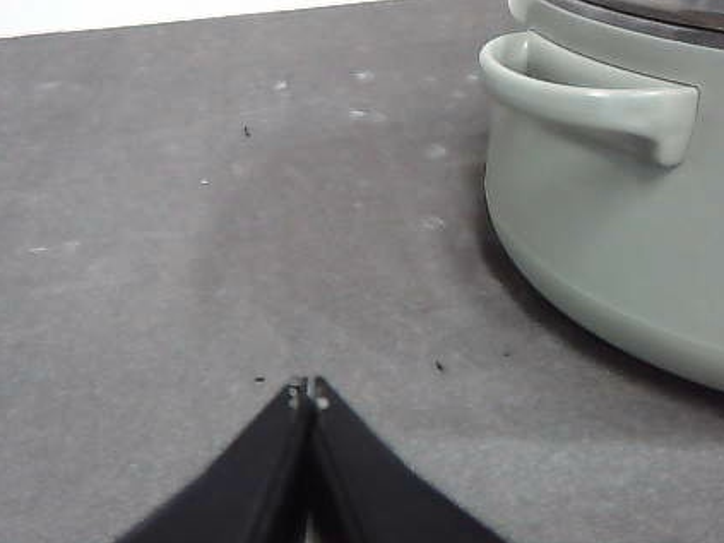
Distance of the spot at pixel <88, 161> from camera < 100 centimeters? Yes
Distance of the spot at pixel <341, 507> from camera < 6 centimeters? No
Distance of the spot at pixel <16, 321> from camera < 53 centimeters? Yes
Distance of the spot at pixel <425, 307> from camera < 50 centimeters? Yes
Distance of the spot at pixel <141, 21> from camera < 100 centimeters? Yes
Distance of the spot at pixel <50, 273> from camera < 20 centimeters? No
